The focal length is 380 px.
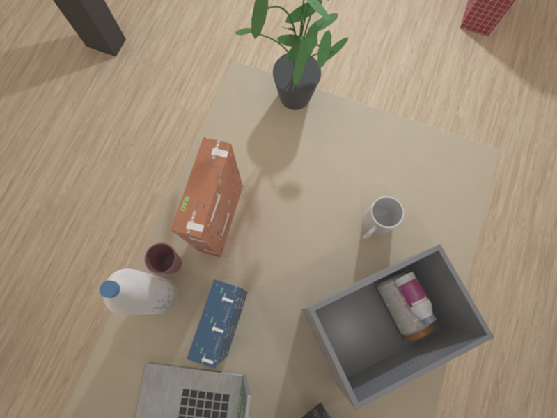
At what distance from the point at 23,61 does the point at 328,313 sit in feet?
6.655

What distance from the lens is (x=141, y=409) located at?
0.890 m

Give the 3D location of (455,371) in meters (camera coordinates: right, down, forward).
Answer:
(0.735, 0.675, 1.588)

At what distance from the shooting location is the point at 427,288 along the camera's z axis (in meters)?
0.916

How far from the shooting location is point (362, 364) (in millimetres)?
924

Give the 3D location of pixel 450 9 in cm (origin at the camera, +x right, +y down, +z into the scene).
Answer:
(92.5, -107.1, 205.3)

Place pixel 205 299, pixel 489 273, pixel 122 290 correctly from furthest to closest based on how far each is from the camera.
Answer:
pixel 489 273, pixel 205 299, pixel 122 290

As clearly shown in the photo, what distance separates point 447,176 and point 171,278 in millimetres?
788

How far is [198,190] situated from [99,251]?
118.2cm

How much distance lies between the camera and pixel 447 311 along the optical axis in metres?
0.863

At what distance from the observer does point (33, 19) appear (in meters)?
2.031

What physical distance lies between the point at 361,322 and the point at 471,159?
54.5 cm

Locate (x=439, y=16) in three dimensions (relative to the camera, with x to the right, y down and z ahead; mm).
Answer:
(860, -1028, 2042)

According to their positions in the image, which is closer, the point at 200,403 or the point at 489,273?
the point at 200,403

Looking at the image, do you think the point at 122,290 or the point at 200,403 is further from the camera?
the point at 200,403

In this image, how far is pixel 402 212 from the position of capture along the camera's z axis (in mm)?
936

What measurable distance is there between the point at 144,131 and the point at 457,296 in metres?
1.586

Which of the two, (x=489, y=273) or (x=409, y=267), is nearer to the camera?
(x=409, y=267)

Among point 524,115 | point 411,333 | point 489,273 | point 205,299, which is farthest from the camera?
point 524,115

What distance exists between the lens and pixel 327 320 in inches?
37.42

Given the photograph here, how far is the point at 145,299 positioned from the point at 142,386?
0.991ft

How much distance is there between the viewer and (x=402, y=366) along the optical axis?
795 mm

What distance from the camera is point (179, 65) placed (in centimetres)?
196.1
